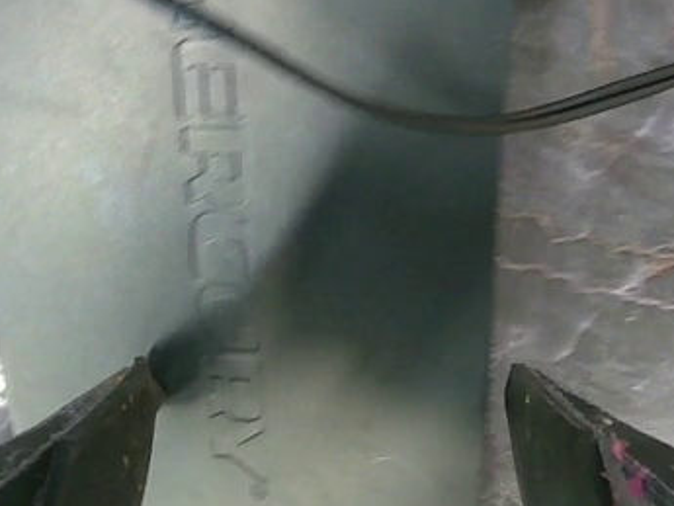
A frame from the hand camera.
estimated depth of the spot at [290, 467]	6.0 in.
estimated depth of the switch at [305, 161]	5.2 in.
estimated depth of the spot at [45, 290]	5.9 in.
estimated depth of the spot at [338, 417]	5.8 in.
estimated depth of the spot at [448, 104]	4.9 in.
